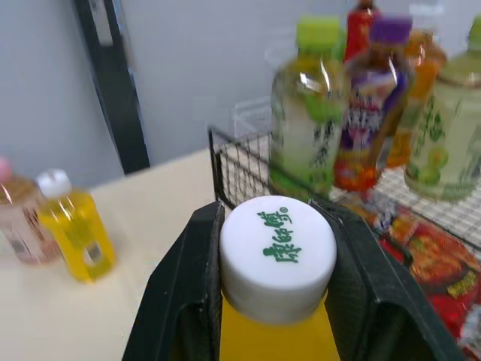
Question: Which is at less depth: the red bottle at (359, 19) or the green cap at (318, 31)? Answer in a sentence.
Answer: That's the green cap.

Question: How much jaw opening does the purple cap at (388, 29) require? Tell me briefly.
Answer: Approximately 19 mm.

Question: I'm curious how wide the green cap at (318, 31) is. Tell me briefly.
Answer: roughly 29 mm

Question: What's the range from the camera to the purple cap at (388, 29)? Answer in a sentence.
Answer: The purple cap at (388, 29) sits about 225 mm away.

